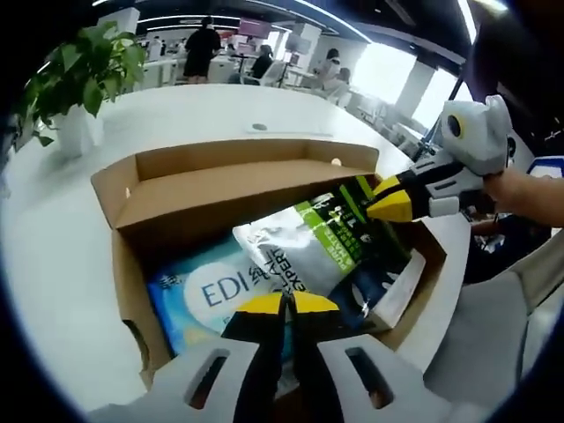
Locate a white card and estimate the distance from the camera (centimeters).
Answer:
(400, 282), 15.1 centimeters

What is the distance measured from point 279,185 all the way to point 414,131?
9.449 feet

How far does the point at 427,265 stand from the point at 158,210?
0.289m

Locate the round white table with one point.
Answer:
(54, 246)

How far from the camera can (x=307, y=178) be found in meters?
0.193

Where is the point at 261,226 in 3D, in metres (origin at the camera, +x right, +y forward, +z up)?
(-0.023, 0.154, -0.013)

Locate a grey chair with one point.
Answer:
(493,325)

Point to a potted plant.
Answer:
(79, 74)

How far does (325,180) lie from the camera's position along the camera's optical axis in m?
0.185

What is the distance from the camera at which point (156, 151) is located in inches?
7.73

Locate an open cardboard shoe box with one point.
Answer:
(221, 189)

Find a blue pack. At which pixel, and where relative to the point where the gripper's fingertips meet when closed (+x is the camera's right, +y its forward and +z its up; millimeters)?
[208,292], offset (-60, 1, -13)

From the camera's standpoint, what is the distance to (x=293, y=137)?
1.486 feet

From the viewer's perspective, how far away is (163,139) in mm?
305

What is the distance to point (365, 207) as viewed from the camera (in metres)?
0.186

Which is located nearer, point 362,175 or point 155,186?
point 155,186

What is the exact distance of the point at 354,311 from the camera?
13.2cm

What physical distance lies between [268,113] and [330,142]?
1.102 feet

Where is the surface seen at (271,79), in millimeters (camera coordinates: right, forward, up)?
(-245, 2210, 1884)

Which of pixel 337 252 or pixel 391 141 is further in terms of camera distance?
pixel 391 141

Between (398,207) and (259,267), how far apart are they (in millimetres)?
136

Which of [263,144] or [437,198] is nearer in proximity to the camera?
[437,198]

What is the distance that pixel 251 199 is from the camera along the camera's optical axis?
0.474ft
